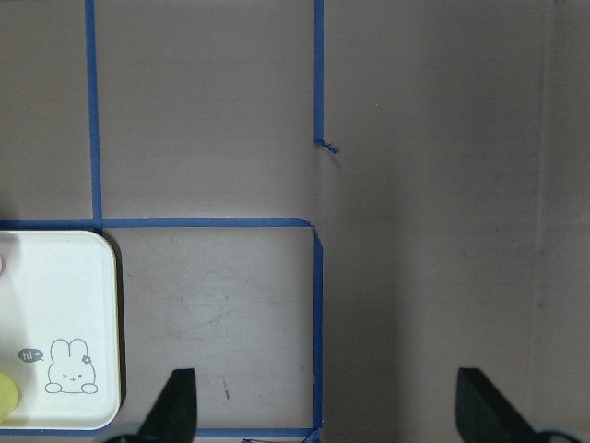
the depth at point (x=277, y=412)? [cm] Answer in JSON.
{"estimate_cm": 48.2}
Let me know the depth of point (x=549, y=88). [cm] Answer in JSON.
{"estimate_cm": 45.3}
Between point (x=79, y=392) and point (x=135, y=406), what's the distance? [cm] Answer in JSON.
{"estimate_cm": 6.4}
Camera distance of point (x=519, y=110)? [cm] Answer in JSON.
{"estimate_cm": 45.5}
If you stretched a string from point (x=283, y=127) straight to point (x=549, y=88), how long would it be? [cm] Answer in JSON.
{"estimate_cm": 28.7}
